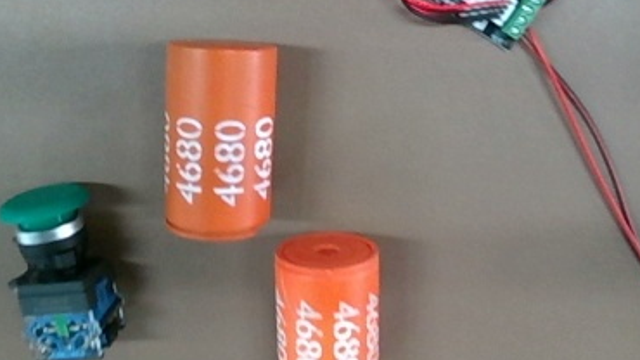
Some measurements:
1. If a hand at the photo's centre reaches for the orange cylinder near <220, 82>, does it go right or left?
left
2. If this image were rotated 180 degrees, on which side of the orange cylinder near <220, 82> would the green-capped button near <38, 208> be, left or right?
right
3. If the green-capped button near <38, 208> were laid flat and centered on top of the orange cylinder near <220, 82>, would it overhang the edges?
no
